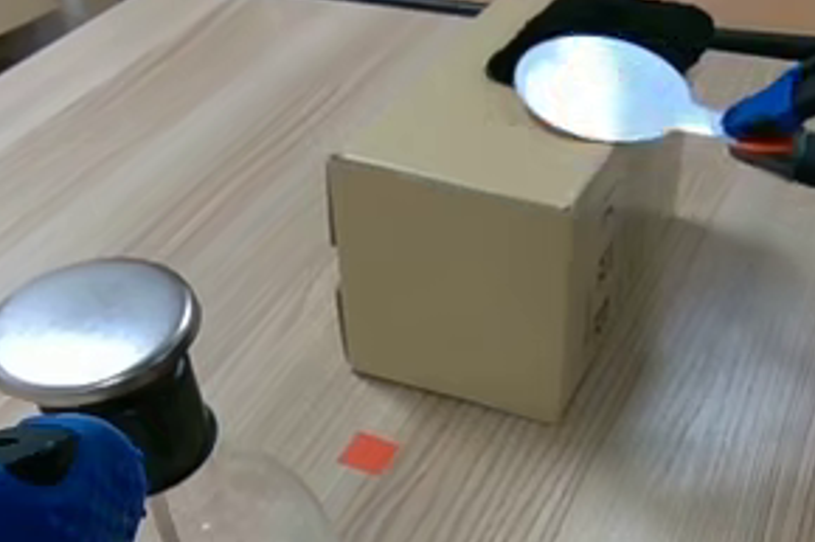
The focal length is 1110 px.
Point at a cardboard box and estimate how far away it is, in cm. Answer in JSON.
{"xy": [493, 234], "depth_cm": 40.2}
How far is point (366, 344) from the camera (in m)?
0.463
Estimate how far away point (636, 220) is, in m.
0.486
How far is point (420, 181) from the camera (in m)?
0.401
